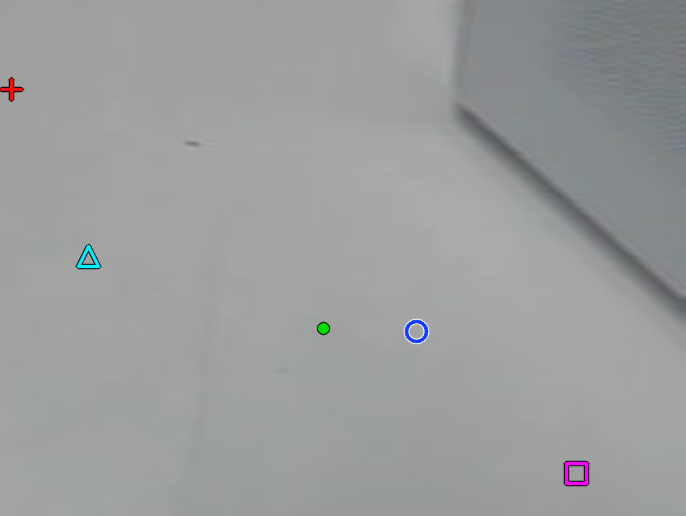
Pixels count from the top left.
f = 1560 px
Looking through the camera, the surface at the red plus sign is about 26.6 inches away.
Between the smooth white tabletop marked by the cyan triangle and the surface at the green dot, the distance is 3.8 inches.
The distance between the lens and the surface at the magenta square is 20.8 inches.
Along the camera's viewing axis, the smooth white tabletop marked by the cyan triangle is 23.6 inches out.
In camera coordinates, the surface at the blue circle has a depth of 22.8 inches.
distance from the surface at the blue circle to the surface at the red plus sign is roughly 8.5 inches
